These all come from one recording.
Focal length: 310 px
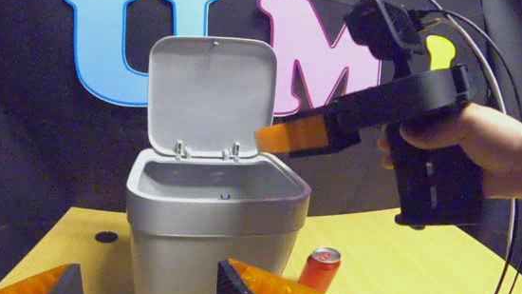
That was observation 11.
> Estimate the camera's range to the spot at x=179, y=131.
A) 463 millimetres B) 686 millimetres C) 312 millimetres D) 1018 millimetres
A
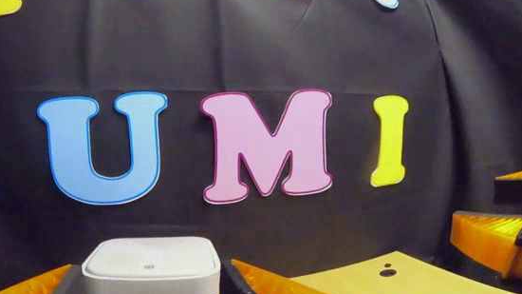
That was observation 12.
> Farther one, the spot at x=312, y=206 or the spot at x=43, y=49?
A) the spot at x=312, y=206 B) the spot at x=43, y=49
A
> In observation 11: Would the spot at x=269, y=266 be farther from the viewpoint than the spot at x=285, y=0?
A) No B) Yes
A
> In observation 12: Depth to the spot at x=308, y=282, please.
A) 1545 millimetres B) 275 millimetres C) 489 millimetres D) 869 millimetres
D
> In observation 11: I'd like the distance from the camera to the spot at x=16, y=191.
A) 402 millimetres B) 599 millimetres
B
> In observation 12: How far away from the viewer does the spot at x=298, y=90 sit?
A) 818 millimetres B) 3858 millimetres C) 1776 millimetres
A
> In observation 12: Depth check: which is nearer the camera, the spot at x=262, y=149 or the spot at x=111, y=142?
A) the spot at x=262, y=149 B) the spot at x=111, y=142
B
